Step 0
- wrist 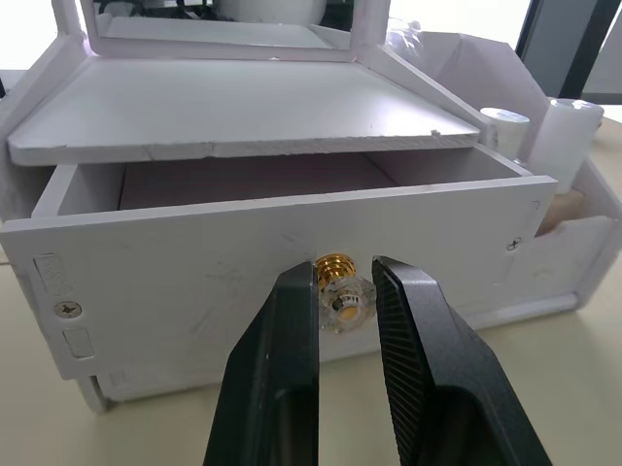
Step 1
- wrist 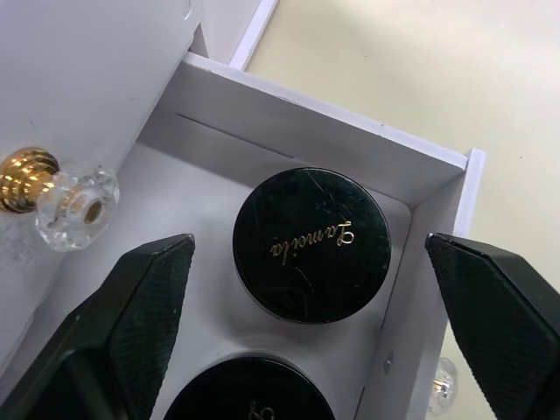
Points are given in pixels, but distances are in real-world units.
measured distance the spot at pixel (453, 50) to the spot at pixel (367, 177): 11.3 cm.
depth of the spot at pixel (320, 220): 10.3 cm.
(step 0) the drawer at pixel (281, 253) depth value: 9.8 cm.
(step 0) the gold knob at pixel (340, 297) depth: 9.5 cm.
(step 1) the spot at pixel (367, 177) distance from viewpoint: 12.9 cm.
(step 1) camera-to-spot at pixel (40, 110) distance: 7.1 cm.
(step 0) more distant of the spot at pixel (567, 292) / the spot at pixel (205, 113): The spot at pixel (567, 292).
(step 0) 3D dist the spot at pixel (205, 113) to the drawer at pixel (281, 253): 6.7 cm.
